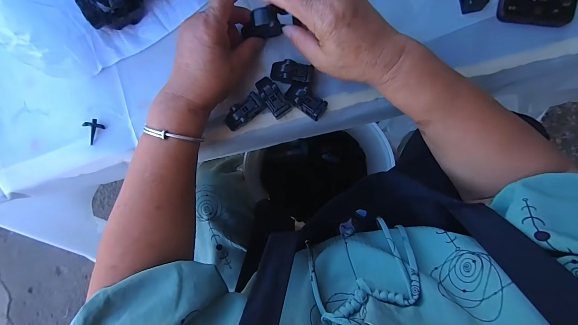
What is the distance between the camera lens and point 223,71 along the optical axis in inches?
10.62

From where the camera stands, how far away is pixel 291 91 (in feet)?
1.039

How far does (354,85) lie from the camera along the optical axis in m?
0.313

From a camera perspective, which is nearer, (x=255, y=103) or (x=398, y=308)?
(x=398, y=308)

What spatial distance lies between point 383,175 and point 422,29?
0.177 m

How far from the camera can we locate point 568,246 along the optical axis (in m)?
0.179

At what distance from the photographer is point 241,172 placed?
0.508m

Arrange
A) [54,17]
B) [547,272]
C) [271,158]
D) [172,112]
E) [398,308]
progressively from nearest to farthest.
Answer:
[547,272], [398,308], [172,112], [54,17], [271,158]

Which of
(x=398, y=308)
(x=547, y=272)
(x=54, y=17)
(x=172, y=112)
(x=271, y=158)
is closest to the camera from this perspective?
(x=547, y=272)

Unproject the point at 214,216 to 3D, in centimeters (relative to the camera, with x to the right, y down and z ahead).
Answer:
(-11.1, 8.1, 40.3)

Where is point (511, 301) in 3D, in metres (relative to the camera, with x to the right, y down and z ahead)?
(0.149, 0.093, 0.180)

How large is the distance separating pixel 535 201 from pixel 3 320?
1.460m

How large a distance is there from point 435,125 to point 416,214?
0.325ft

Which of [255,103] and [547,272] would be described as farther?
[255,103]

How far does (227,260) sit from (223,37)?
0.309 m

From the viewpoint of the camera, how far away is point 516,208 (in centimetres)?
21.8

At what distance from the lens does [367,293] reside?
232 mm

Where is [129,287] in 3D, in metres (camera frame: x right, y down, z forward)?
(-0.134, 0.106, 0.226)

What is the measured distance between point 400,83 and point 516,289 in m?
0.182

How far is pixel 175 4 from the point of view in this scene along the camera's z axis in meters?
0.331

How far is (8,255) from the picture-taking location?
3.087 ft

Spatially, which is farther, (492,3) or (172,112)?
(492,3)

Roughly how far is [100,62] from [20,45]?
7.2cm
